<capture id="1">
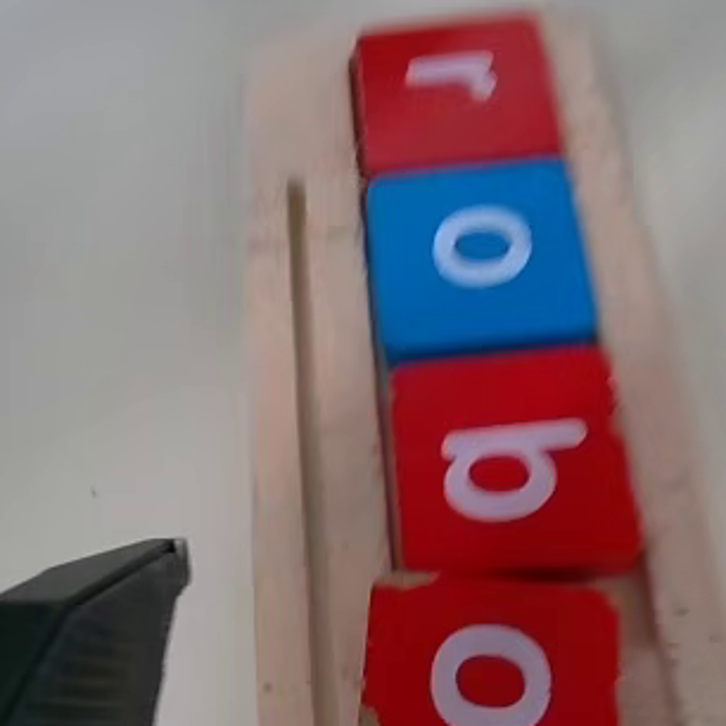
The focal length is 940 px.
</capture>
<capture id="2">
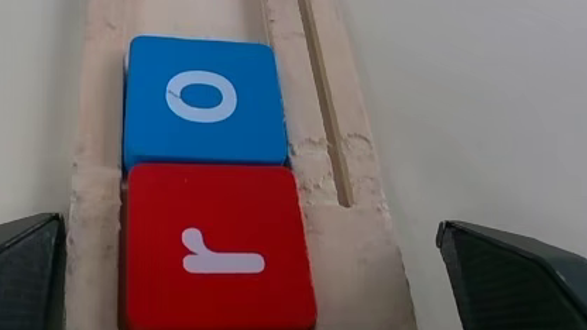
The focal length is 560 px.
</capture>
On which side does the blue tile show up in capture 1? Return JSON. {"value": "right"}
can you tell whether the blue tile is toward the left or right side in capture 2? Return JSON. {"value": "left"}
